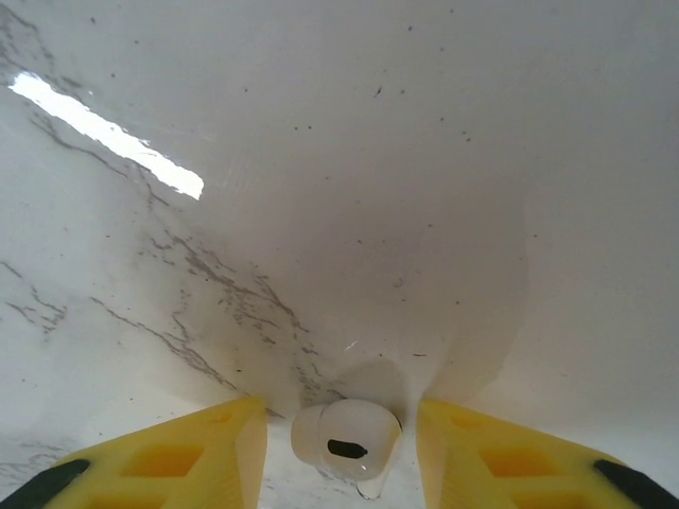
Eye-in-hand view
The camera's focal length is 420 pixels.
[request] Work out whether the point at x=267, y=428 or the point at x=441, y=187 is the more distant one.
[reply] point at x=267, y=428
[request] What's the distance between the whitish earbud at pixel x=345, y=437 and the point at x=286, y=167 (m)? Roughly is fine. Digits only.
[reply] 0.05
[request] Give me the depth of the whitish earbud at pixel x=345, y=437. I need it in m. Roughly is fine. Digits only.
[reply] 0.08
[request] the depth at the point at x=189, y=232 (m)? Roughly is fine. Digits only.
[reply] 0.07
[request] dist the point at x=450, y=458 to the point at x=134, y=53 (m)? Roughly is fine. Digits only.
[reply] 0.08
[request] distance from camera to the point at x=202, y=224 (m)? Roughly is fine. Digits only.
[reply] 0.07
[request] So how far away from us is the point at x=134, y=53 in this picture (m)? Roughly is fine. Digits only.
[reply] 0.06
